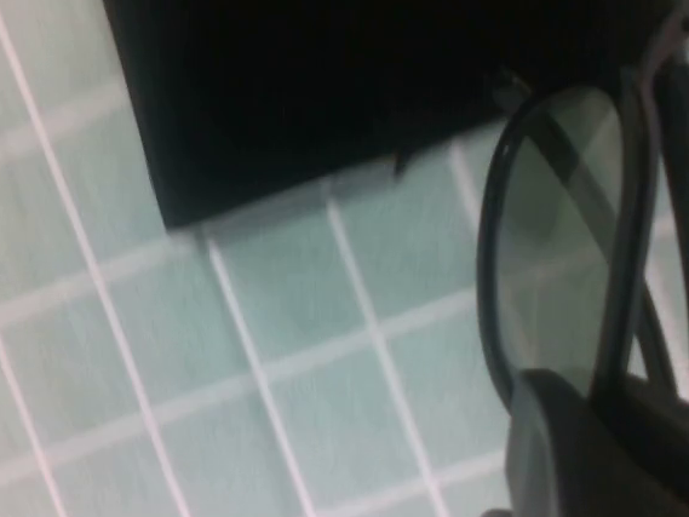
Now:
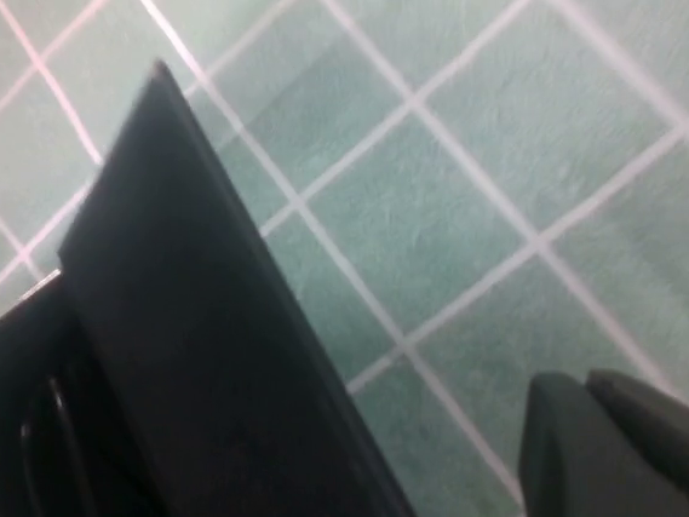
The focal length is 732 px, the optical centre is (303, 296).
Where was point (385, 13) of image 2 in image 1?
out of view
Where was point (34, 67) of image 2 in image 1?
out of view
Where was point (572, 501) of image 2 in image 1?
on the gripper
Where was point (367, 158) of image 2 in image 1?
out of view
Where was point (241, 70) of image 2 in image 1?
out of view
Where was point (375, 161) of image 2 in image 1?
out of view
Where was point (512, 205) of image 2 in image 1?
out of view
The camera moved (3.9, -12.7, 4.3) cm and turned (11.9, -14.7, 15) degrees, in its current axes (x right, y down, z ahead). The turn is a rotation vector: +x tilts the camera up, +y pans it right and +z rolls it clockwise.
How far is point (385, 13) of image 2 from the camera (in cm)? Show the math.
Match in image 1: out of view, so can't triangulate
Depth ~ 19.6 cm
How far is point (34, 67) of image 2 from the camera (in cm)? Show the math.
Match in image 1: out of view, so can't triangulate
Depth ~ 23.6 cm
